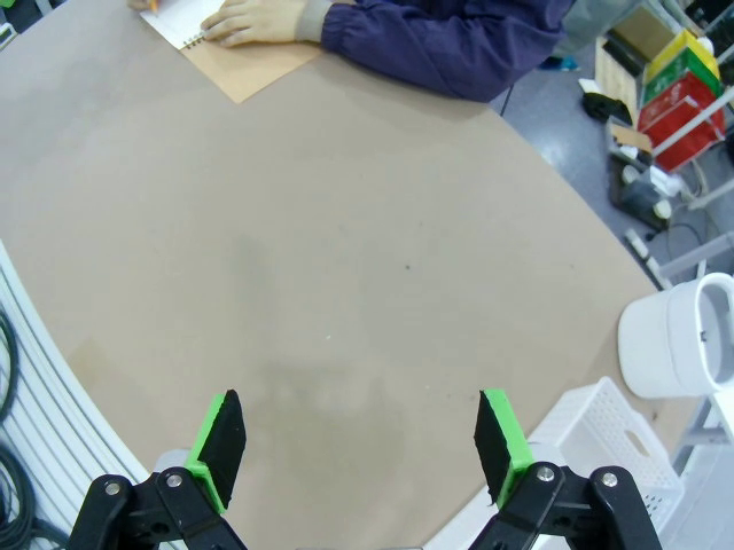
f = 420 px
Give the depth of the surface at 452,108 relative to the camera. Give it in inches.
That's 19.8 in.

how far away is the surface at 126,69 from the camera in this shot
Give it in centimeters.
The surface at 126,69 sits about 44.9 cm away.

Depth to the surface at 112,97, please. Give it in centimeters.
Looks like 43.5 cm.

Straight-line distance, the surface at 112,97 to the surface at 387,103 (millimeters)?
About 362 mm.

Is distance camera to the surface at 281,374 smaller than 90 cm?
Yes.

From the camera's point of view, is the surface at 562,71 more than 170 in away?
No.

